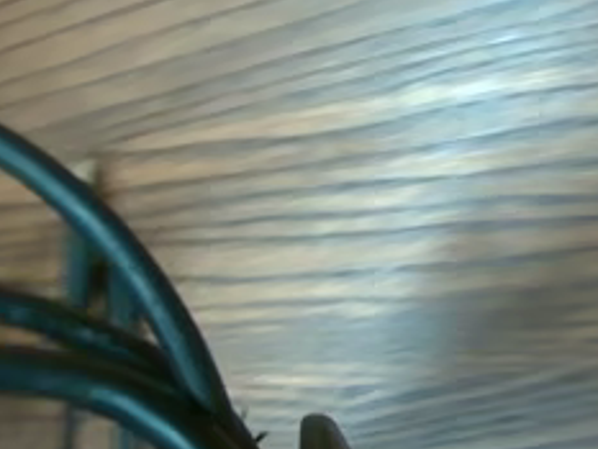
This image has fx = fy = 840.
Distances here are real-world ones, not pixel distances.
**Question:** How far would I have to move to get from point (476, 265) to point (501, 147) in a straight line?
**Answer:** ~30 mm

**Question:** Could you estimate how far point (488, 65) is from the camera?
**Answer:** ~202 mm

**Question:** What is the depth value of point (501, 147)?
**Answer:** ~203 mm

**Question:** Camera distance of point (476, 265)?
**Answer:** ~208 mm

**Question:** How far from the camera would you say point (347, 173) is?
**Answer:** ~214 mm

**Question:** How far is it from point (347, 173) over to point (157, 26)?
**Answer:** ~66 mm

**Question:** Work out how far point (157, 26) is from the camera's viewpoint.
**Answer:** ~225 mm

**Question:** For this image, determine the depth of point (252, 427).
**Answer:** ~228 mm

